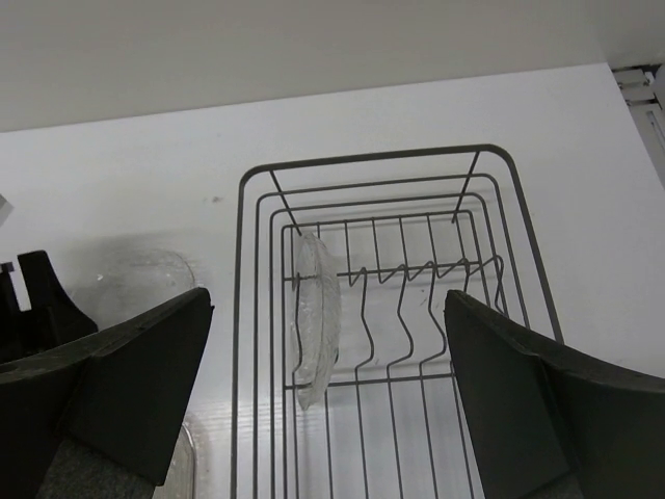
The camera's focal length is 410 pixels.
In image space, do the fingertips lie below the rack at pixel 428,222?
Yes.
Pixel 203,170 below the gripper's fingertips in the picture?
No.
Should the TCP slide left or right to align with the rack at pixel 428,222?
Right.
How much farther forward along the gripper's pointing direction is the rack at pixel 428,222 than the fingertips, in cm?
Approximately 23.6 centimeters.
